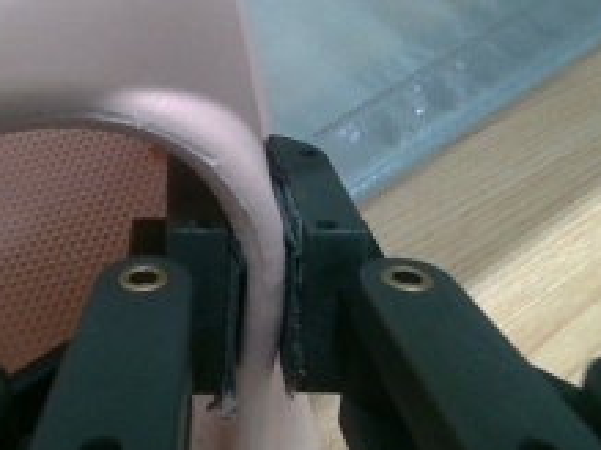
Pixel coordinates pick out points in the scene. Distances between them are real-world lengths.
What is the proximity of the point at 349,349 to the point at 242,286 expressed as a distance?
1.8 centimetres

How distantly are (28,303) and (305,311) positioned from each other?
78mm

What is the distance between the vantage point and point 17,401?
63 mm

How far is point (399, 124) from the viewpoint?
0.725ft

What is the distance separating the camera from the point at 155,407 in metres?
0.056

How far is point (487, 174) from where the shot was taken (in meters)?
0.220

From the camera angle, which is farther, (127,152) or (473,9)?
(473,9)

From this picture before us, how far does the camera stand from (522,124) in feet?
0.763

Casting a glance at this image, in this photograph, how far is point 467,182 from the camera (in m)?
0.218

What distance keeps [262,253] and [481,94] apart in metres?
0.169

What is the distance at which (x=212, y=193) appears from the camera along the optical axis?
0.089 meters

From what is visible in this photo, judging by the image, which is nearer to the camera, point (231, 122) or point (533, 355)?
point (231, 122)

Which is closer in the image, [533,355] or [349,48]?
[533,355]

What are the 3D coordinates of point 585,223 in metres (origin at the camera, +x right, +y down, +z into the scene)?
(0.094, -0.001, 0.217)

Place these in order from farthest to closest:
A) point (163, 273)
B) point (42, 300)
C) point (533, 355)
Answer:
point (533, 355) > point (42, 300) > point (163, 273)

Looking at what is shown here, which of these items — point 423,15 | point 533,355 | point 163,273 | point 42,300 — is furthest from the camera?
point 423,15

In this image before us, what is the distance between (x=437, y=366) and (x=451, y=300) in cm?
1.4

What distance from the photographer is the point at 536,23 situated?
25.3cm

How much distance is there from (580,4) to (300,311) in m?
0.232

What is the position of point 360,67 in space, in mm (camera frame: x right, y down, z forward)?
(22, -60, 231)

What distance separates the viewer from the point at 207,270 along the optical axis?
8.3cm

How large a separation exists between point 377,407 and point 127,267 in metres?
0.036

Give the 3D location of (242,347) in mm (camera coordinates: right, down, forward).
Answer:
(-9, 18, 89)
